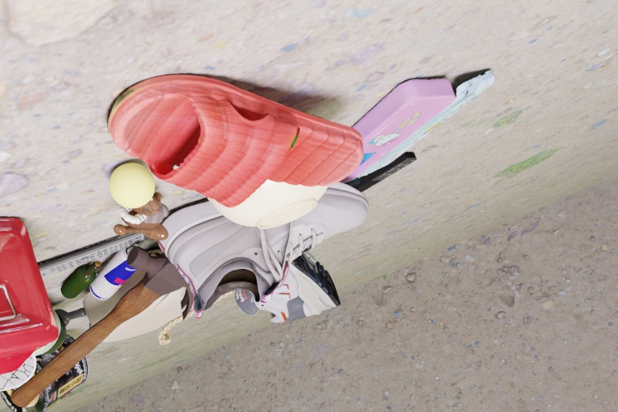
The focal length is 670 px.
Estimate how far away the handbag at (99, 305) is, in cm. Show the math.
Edges: (107, 263), (181, 315)
Physical size parallel to the image plane ≈ 13.3 cm
Size in the image = √((181 − 107)² + (315 − 263)²) = 90 px
Depth = focal length × physical size / size in the image = 670 × 13.3 / 90 = 99.0 cm
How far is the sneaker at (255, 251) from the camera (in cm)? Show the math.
Edges: (158, 243), (366, 215)
Physical size parallel to the image plane ≈ 25.0 cm
Size in the image = √((366 − 158)² + (243 − 215)²) = 210 px
Depth = focal length × physical size / size in the image = 670 × 25.0 / 210 = 79.8 cm
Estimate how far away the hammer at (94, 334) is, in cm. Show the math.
Edges: (11, 394), (177, 269)
Physical size parallel to the image plane ≈ 27.1 cm
Size in the image = √((177 − 11)² + (394 − 269)²) = 208 px
Depth = focal length × physical size / size in the image = 670 × 27.1 / 208 = 87.3 cm
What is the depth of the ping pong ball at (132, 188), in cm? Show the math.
Edges: (132, 161), (132, 209)
Physical size parallel to the image plane ≈ 4.3 cm
Size in the image = 209 − 161 = 48 px
Depth = focal length × physical size / size in the image = 670 × 4.3 / 48 = 60.0 cm
